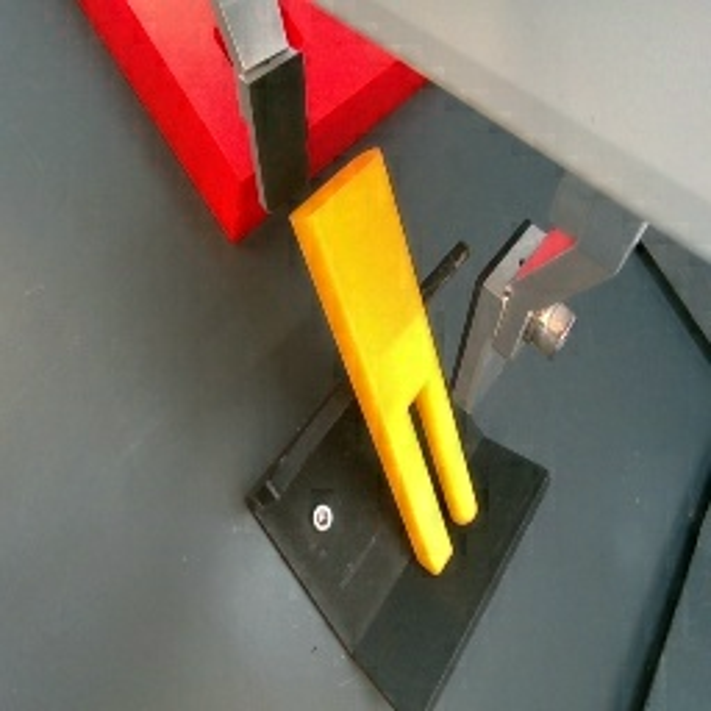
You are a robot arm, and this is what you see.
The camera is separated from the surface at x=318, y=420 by 17.3 cm.
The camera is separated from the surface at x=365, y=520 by 22.5 cm.
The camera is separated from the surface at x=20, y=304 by 20.1 cm.
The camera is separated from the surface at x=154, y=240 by 22.8 cm.
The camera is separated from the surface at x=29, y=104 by 22.3 cm.
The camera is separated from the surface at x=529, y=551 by 26.1 cm.
